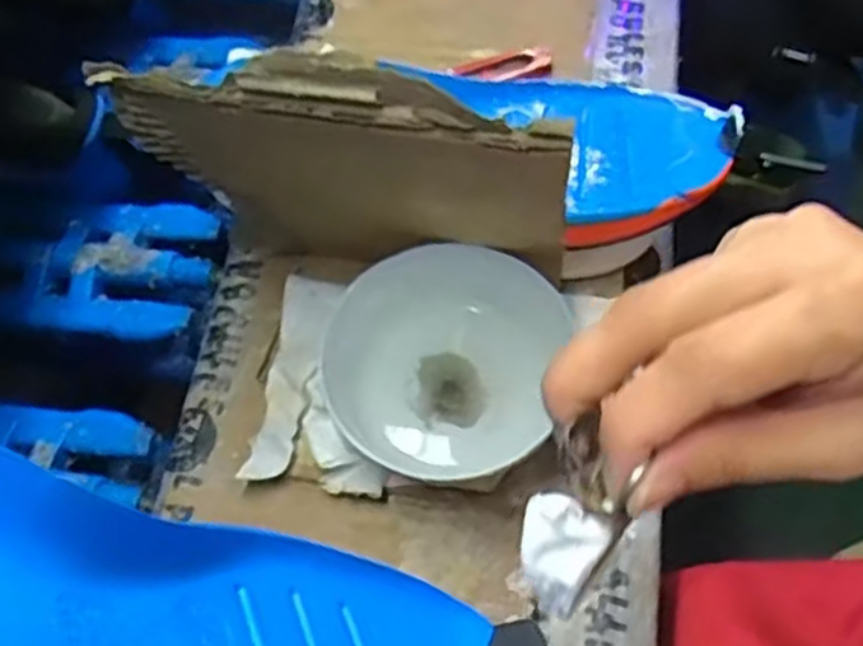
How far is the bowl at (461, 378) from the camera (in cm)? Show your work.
Opposite edges: (322, 342), (568, 341)
Real span ≈ 11.4 cm
Span in pixels = √((568 - 322)² + (342 - 341)²) = 246 px
Focal length ≈ 890 px
Depth = focal length × real span / span in pixels = 890 × 11.4 / 246 = 41.2 cm
